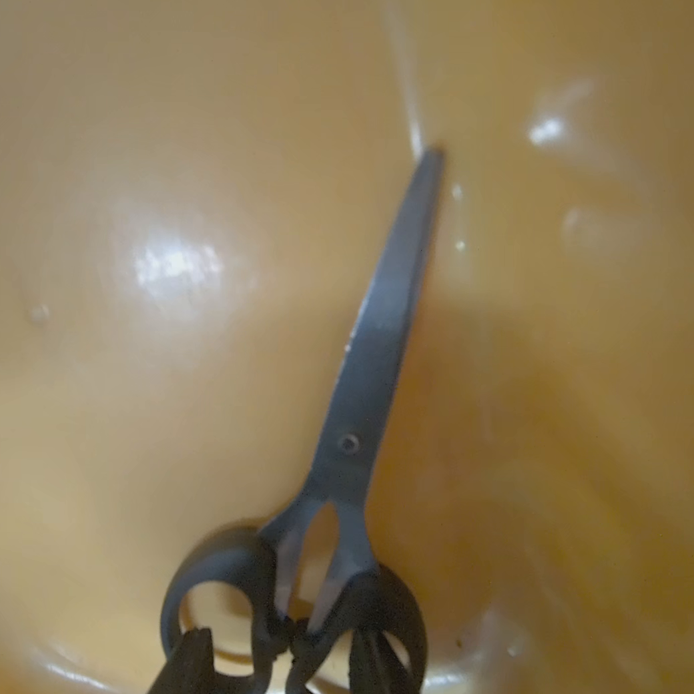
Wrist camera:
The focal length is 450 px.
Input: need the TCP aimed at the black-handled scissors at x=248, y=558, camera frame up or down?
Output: up
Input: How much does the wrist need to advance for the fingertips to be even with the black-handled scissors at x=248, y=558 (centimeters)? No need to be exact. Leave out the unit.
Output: 1
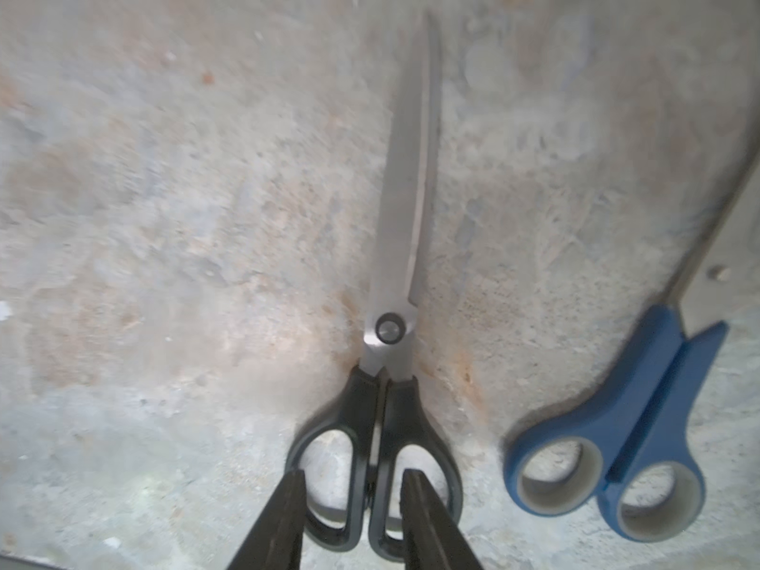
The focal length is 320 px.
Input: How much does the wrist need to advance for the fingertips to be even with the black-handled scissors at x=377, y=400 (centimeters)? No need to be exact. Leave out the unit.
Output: 2
